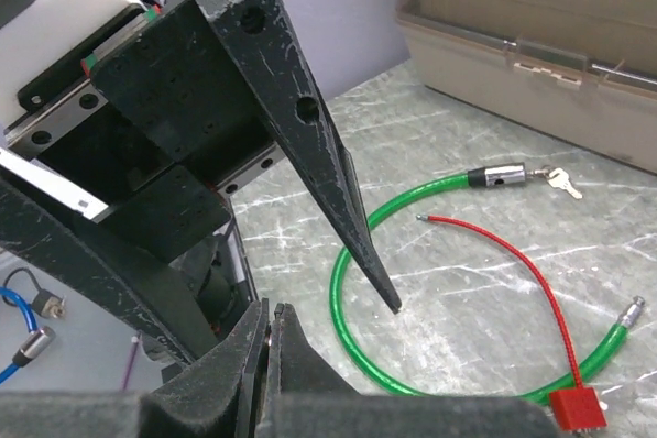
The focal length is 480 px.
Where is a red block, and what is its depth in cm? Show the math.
Position in the image: (576, 404)
Edges: (574, 387), (580, 430)
Size in pixels = √((580 − 574)² + (430 − 387)²) = 43 px
Real size ≈ 3.2 cm
Distance = focal length × real size / size in pixels = 480 × 3.2 / 43 = 35.7 cm
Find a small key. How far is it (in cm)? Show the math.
Position in the image: (559, 181)
Edges: (551, 171), (578, 198)
Size in pixels = √((578 − 551)² + (198 − 171)²) = 38 px
Real size ≈ 4.0 cm
Distance = focal length × real size / size in pixels = 480 × 4.0 / 38 = 50.5 cm
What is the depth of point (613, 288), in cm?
43.0
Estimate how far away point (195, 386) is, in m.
0.081
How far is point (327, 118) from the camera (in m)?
0.163
